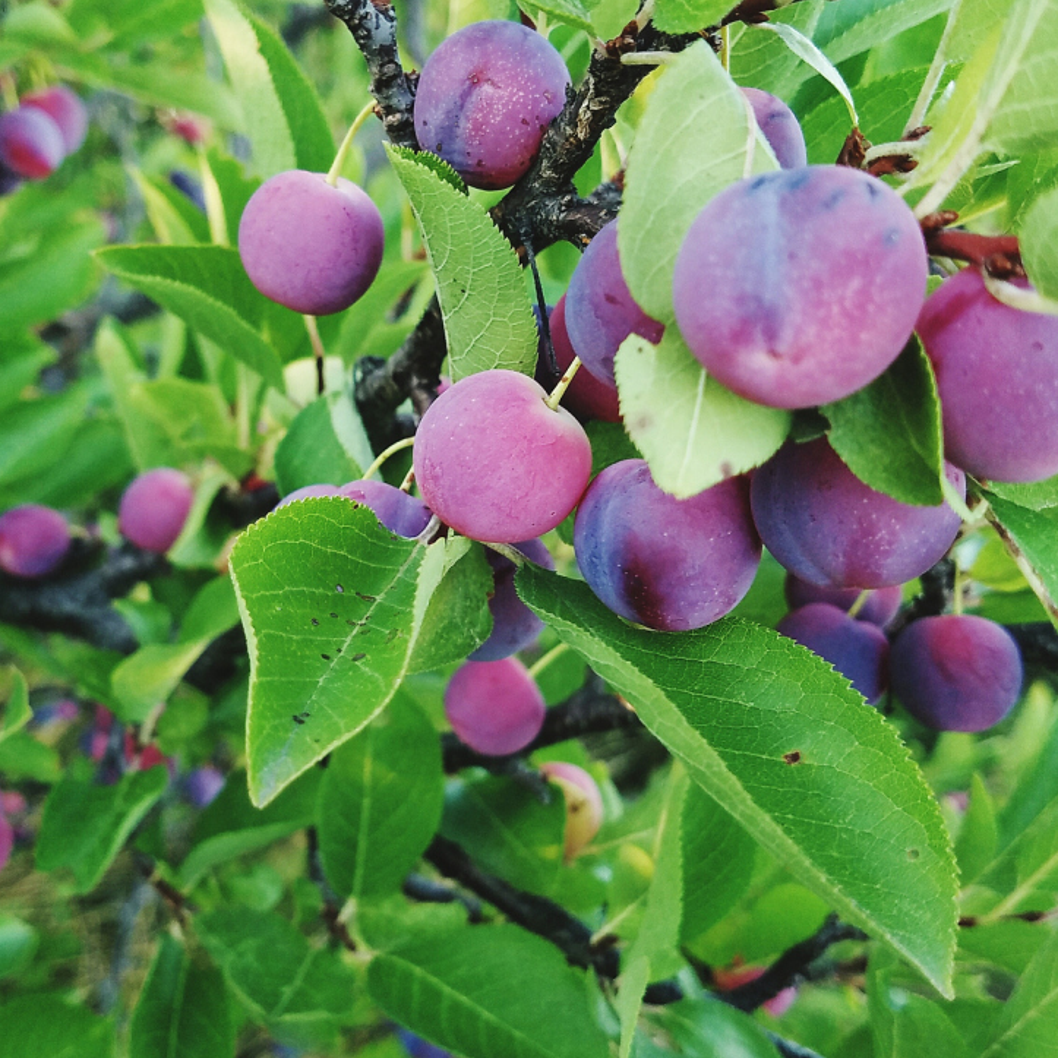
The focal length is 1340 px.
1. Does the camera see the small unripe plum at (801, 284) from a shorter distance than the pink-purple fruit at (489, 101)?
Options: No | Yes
Yes
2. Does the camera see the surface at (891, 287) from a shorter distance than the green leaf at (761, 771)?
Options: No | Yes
Yes
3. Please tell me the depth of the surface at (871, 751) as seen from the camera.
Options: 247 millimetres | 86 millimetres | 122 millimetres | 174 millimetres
174 millimetres
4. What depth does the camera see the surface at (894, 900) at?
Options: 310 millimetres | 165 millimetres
165 millimetres
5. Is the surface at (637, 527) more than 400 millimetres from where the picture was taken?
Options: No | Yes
No
